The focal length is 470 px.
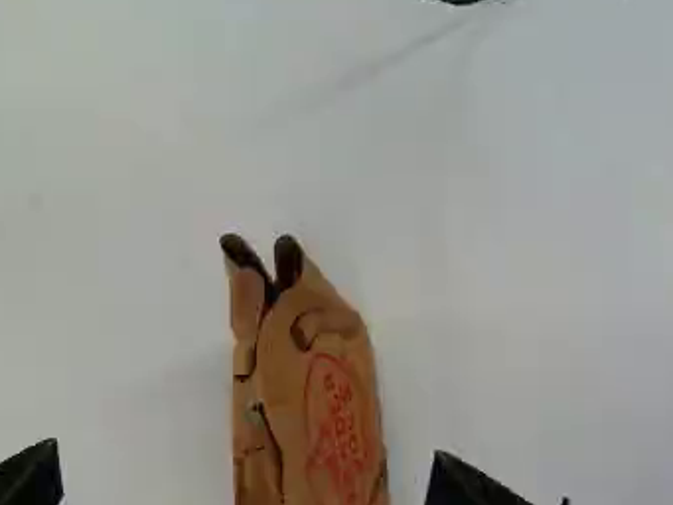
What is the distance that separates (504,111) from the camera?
0.838 m

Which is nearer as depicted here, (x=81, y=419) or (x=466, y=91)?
(x=81, y=419)

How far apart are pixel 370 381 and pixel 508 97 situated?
1.653 ft

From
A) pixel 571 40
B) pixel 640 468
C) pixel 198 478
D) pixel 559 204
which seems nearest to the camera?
pixel 198 478

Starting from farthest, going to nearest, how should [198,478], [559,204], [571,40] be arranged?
[571,40], [559,204], [198,478]

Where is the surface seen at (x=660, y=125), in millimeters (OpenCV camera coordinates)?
(465, -176, 845)

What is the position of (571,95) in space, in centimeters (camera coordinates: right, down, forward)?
(34.2, -22.6, 85.4)

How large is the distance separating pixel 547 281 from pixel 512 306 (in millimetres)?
63

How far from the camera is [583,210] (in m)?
0.787

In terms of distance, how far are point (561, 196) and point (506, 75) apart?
21.1cm

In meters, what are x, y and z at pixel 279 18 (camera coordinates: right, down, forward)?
(-0.104, -0.380, 0.871)

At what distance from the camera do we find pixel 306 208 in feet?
2.480

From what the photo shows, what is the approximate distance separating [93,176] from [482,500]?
2.513 ft

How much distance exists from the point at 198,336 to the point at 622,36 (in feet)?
2.626

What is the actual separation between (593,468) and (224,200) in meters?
0.640

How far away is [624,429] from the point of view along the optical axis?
67.4cm

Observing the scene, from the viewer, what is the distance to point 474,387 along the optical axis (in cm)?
67.8

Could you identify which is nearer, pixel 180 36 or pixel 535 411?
pixel 535 411

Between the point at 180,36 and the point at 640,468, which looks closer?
the point at 640,468

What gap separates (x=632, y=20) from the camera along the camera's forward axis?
91.0 cm

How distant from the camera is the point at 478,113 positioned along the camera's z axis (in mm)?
833

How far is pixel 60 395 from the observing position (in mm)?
613

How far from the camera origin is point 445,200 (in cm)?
77.8
